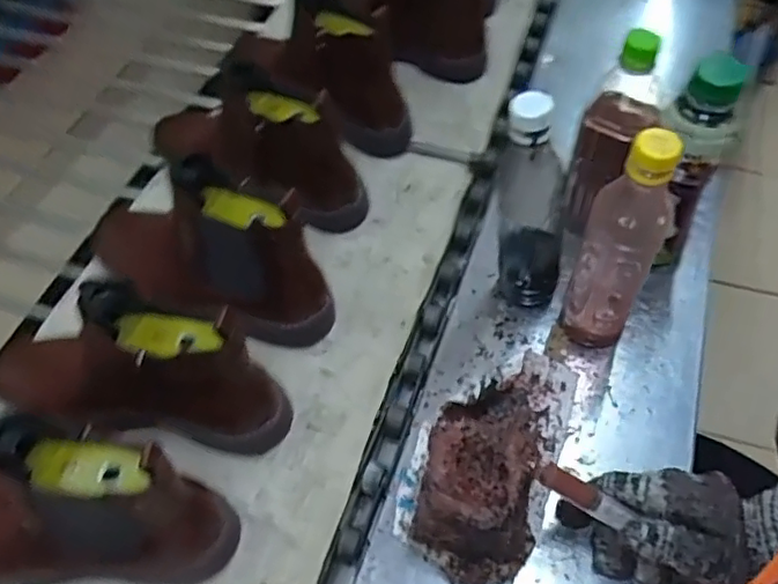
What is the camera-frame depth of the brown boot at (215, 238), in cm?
58.6
